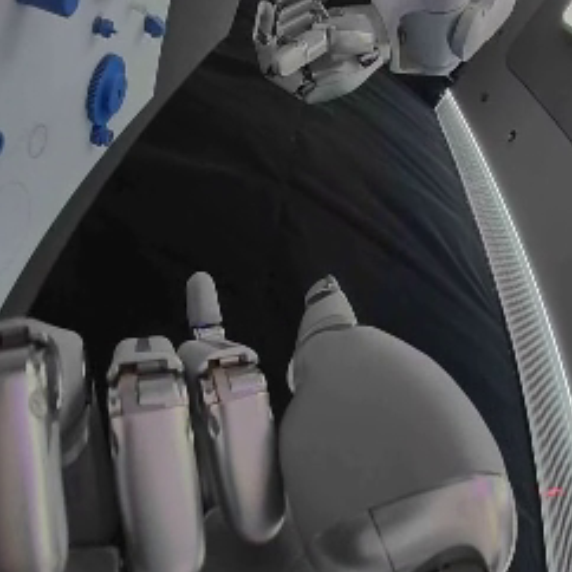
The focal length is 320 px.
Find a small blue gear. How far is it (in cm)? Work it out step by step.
Pixel: (107, 83)
Opposite edges: (98, 126), (116, 55)
Size in the image = √((116 - 98)² + (126 - 55)²) = 73 px
Physical size ≈ 5.8 cm
Distance from the camera = focal length · physical size / size in the image = 320 · 5.8 / 73 = 25.4 cm
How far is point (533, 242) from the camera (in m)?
1.46
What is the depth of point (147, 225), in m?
0.74
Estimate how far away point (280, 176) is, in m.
1.06
